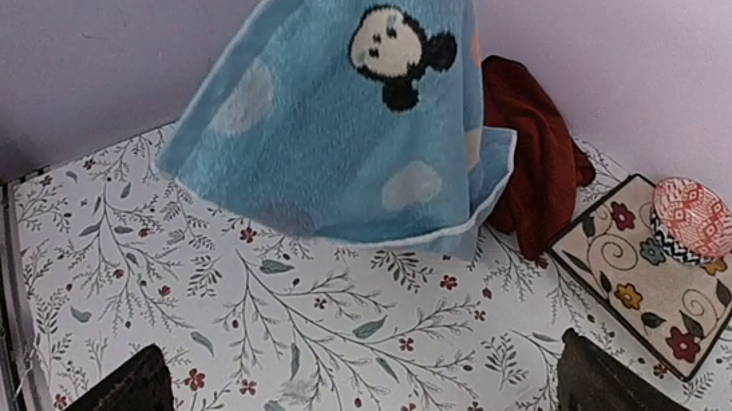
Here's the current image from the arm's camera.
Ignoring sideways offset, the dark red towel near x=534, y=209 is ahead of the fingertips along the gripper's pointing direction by 33.7 centimeters.
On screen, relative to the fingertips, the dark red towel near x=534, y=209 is higher.
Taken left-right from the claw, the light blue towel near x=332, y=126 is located 1.4 centimeters left.
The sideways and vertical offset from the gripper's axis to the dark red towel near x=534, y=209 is 19.4 centimeters right and 18.6 centimeters down.
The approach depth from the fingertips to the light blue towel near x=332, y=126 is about 14.9 centimeters.
